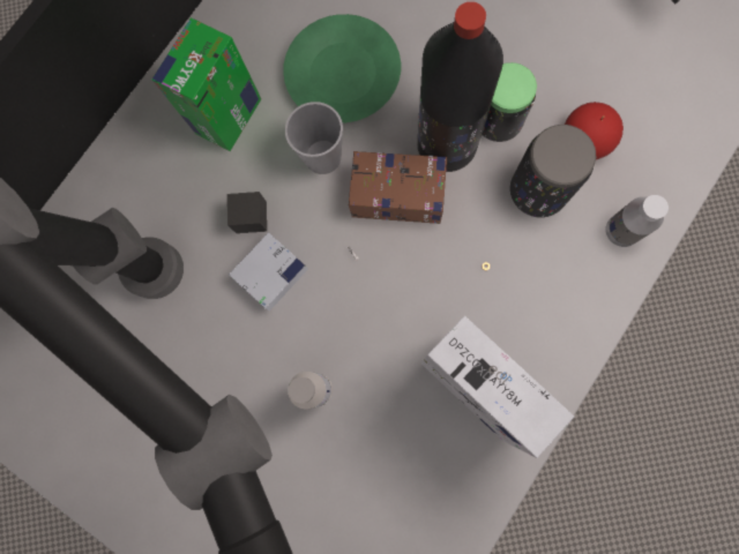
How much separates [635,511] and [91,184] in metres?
1.29

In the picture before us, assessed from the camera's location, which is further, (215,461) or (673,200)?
(673,200)

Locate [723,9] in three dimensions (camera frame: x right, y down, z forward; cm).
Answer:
(52.6, -39.7, 90.7)

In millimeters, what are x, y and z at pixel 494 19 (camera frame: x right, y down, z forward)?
(190, -391, 923)

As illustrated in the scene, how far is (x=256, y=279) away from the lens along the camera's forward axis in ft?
2.75

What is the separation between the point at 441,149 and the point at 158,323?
1.519ft

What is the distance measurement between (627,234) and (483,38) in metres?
0.35

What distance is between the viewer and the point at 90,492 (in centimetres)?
82.8

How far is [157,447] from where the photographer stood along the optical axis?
49.1 cm

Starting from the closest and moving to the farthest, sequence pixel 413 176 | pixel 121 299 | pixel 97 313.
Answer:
1. pixel 97 313
2. pixel 413 176
3. pixel 121 299

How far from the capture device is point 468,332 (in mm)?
626

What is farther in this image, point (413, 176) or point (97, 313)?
point (413, 176)

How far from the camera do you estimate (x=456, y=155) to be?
821 millimetres

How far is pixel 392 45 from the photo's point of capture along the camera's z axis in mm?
905

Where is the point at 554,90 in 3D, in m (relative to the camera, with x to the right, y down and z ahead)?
(0.273, -0.274, 0.898)

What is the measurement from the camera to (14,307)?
1.436 ft

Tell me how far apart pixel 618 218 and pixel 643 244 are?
76 millimetres

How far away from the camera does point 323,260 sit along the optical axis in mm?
870

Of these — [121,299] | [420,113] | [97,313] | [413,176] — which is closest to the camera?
[97,313]

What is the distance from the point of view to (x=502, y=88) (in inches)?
31.05

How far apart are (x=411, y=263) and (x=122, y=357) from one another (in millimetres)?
478

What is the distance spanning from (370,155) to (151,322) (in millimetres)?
388
